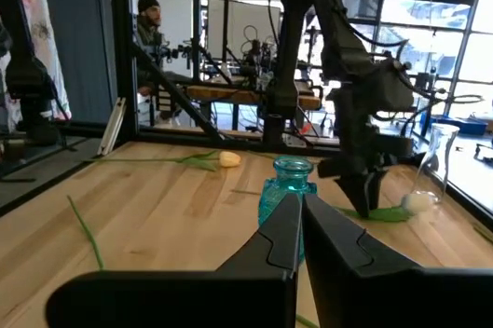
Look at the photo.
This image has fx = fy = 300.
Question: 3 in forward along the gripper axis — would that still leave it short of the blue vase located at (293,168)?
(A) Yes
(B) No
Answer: (A) Yes

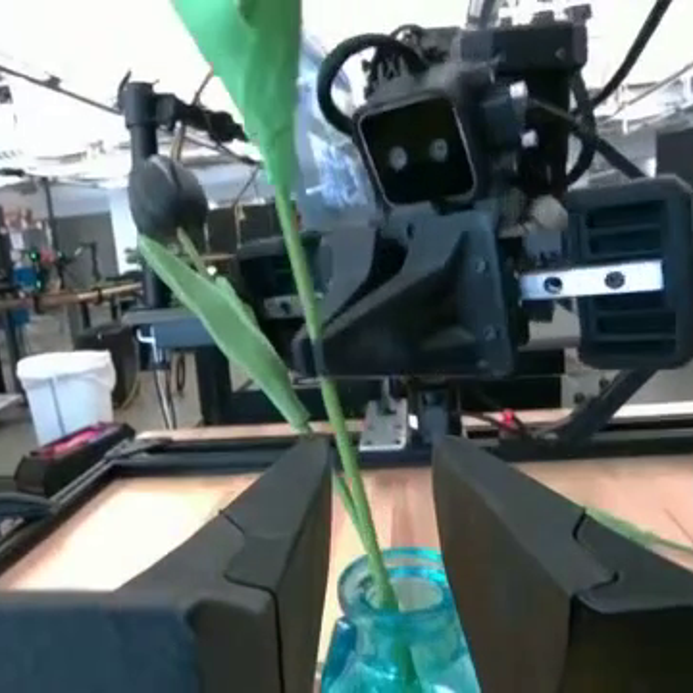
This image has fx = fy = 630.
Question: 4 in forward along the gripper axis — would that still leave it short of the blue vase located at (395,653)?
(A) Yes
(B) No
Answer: (B) No

